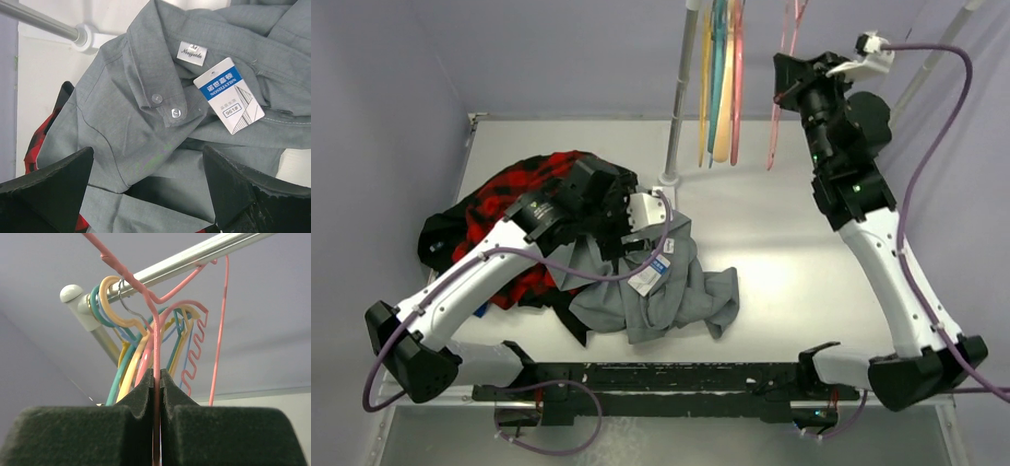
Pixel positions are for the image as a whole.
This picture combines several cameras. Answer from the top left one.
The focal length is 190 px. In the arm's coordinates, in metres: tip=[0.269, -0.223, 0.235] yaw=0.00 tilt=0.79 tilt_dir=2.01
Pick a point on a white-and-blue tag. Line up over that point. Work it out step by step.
White-and-blue tag: at (228, 102)
Spot straight below the gripper: (184, 127)
Gap right in the image ≈ 0.053 m
Gap up in the image ≈ 0.032 m
Image right, in the arm's axes = (cos(yaw), sin(yaw)) = (cos(0.00), sin(0.00)) = (1.000, 0.000)
Image up, in the arm's axes = (-sin(yaw), cos(yaw)) = (0.000, 1.000)
Move = gap right × image right + gap up × image up = 0.053 × (1.000, 0.000) + 0.032 × (0.000, 1.000) = (0.053, 0.032) m
Target = tip + move = (0.269, -0.223) + (0.053, 0.032) = (0.322, -0.191) m
Length of the move = √(0.053² + 0.032²) = 0.062 m
Lined up before moving (within 0.02 m)? 0.062 ≥ 0.02, so no
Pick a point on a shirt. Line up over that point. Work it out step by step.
Shirt: at (121, 111)
Spot straight below the gripper: (184, 127)
Gap right in the image ≈ -0.076 m
Gap up in the image ≈ 0.019 m
Image right, in the arm's axes = (cos(yaw), sin(yaw)) = (cos(0.00), sin(0.00)) = (1.000, 0.000)
Image up, in the arm's axes = (-sin(yaw), cos(yaw)) = (0.000, 1.000)
Move = gap right × image right + gap up × image up = -0.076 × (1.000, 0.000) + 0.019 × (0.000, 1.000) = (-0.076, 0.019) m
Target = tip + move = (0.269, -0.223) + (-0.076, 0.019) = (0.193, -0.204) m
Length of the move = √((-0.076)² + 0.019²) = 0.078 m
Lined up before moving (within 0.02 m)? 0.078 ≥ 0.02, so no
